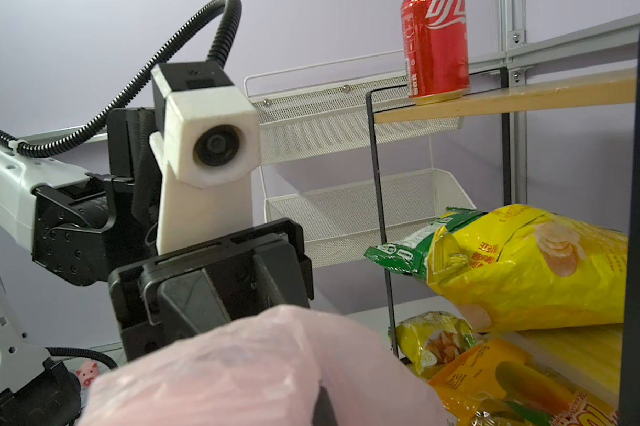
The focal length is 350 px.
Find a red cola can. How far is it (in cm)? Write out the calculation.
Position in the image: (433, 10)
Opposite edges: (404, 41), (466, 37)
Size in pixels = √((466 − 404)² + (41 − 37)²) = 62 px
Real size ≈ 6.2 cm
Distance = focal length × real size ÷ size in pixels = 350 × 6.2 ÷ 62 = 35.0 cm
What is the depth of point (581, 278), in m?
0.231
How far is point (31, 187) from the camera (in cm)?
26.5
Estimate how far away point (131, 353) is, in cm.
17.2
